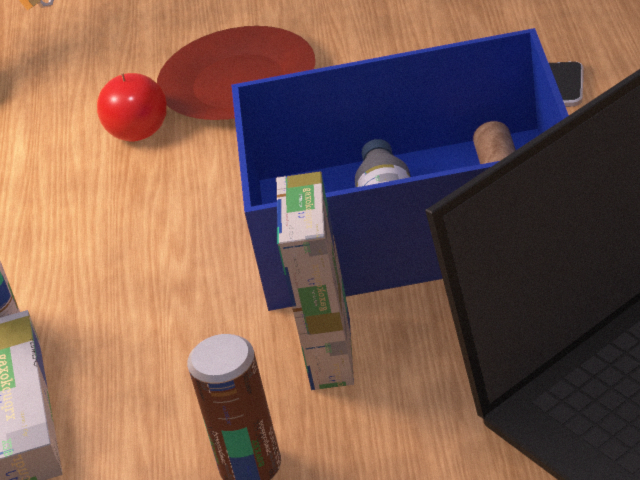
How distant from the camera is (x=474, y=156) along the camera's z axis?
1.563m

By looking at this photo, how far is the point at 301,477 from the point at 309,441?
0.129 ft

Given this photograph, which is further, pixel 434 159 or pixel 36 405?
pixel 434 159

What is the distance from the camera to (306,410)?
133.8 cm

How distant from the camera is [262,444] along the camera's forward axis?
125.3cm

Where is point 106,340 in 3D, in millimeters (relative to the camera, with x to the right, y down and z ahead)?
(-198, 93, 1445)

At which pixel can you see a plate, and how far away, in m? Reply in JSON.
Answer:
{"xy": [227, 63], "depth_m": 1.757}

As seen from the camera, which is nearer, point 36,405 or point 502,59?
point 36,405

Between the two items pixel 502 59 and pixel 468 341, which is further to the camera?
pixel 502 59

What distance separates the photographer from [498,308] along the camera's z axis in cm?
125.3

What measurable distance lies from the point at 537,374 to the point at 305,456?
207 mm

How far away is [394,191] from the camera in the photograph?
1.366 metres

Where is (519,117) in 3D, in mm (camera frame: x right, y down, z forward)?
(201, -124, 1570)

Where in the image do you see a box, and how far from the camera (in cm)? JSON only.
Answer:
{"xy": [314, 280], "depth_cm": 127.2}

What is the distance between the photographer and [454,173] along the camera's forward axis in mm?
1360

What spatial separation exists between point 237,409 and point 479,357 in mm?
201

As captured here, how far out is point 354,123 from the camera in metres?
1.554

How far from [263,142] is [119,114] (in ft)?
0.573

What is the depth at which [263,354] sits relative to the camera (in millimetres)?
1399
